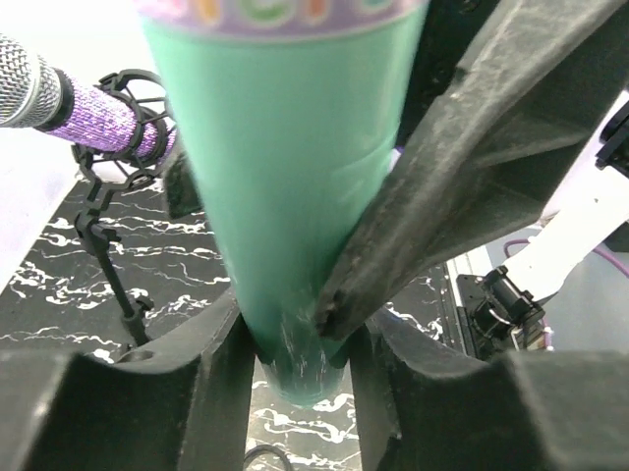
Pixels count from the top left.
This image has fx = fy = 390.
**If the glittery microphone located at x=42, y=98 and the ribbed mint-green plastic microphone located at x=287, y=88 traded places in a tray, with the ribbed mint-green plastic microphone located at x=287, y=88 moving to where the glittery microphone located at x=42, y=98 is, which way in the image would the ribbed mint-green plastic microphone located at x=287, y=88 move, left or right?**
left

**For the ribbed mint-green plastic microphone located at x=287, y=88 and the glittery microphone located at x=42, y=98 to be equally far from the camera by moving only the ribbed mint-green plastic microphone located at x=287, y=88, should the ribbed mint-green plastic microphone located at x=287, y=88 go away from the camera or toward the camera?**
away from the camera

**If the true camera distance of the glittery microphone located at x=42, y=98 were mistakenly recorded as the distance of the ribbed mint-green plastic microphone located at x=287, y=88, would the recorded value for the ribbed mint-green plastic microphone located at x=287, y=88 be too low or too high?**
too high

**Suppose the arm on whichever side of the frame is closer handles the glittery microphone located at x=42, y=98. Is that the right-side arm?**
no

